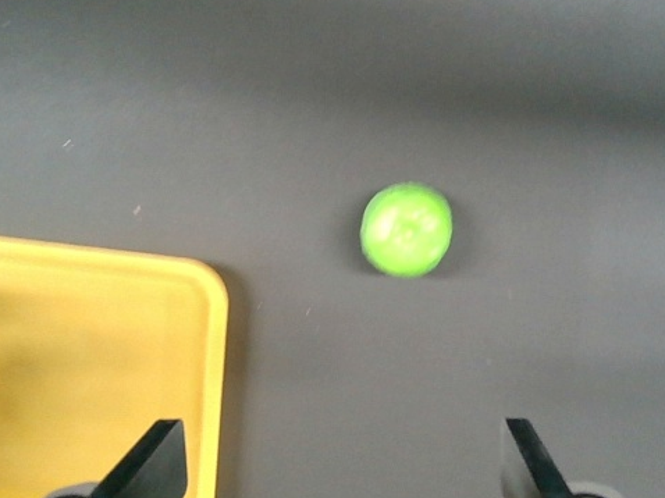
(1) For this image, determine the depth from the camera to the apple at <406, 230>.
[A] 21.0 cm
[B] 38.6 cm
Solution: [B]
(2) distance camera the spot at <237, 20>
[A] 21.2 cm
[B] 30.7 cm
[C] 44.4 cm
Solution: [C]
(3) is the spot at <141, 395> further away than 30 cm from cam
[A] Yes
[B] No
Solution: [A]
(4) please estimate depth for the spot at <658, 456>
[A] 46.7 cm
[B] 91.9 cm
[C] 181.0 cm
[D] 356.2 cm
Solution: [A]
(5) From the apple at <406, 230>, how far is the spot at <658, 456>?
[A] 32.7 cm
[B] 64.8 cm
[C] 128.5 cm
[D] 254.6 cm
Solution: [A]
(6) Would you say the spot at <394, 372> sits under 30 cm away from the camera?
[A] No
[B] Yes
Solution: [A]
